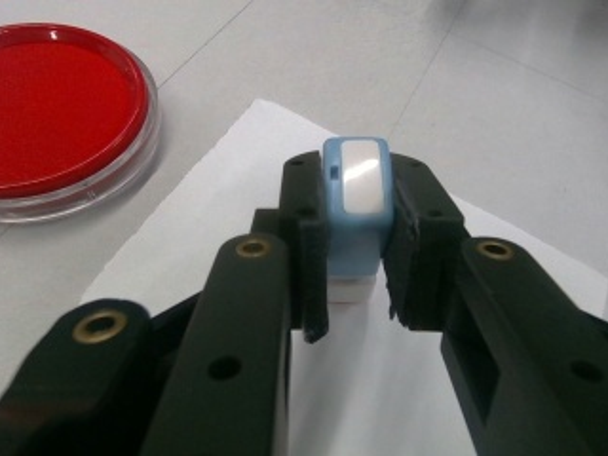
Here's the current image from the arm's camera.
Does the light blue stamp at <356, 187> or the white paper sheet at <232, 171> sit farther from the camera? The white paper sheet
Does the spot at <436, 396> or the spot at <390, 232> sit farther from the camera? The spot at <436, 396>
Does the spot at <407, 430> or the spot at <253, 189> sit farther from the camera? The spot at <253, 189>
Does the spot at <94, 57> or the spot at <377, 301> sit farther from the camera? The spot at <94, 57>
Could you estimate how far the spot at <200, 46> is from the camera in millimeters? 183 mm
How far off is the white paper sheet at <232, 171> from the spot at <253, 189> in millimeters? 10 mm
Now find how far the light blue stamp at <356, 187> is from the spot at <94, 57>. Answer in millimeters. 119 mm
